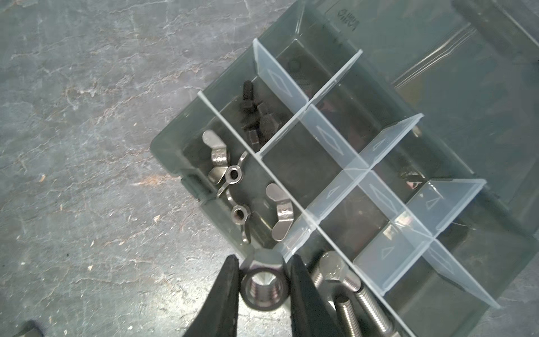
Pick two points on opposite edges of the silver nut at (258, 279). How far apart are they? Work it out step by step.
Physical size ≈ 1.9 cm
Edges: (242, 279), (288, 279)
Apparent size = 288 − 242 = 46 px
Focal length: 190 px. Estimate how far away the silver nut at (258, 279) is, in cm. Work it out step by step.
Depth = focal length × physical size ÷ apparent size = 190 × 1.9 ÷ 46 = 7.8 cm
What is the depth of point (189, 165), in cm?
21.4
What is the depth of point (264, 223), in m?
0.21
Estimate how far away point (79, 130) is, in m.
0.22
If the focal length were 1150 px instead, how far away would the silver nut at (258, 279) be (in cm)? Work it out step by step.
Depth = focal length × physical size ÷ apparent size = 1150 × 1.9 ÷ 46 = 47.5 cm
